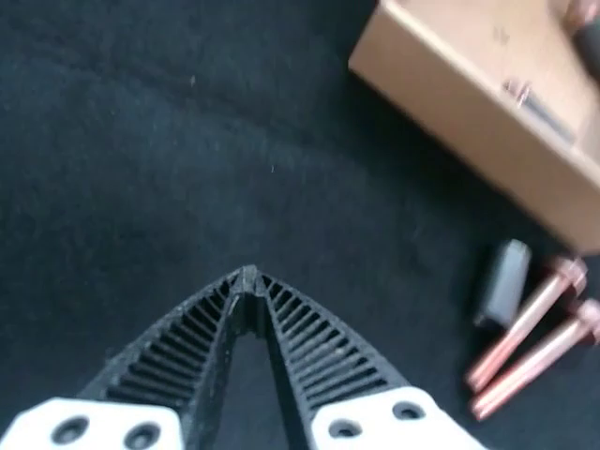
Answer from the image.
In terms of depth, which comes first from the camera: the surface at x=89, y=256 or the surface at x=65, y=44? Looks like the surface at x=89, y=256.
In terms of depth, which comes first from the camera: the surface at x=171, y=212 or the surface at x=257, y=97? Looks like the surface at x=171, y=212.
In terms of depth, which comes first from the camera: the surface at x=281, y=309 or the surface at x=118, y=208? Looks like the surface at x=281, y=309.
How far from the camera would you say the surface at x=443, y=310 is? 0.18 m.
